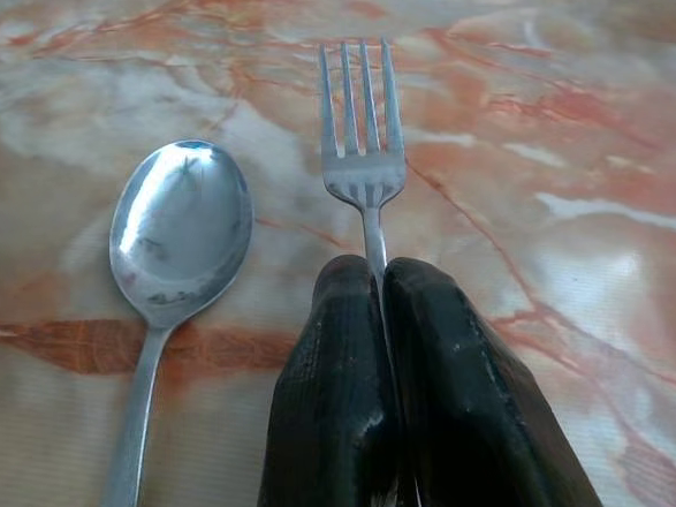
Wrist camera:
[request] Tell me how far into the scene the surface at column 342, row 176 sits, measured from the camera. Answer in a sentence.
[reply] The surface at column 342, row 176 sits 13.6 centimeters from the camera.
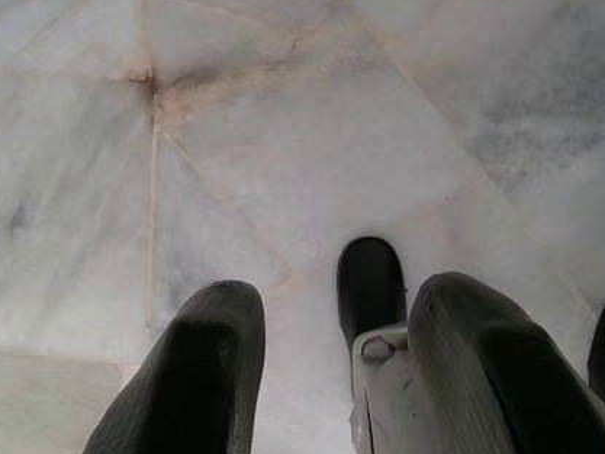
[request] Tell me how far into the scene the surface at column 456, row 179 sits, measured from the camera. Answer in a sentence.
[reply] The surface at column 456, row 179 sits 64.0 centimeters from the camera.
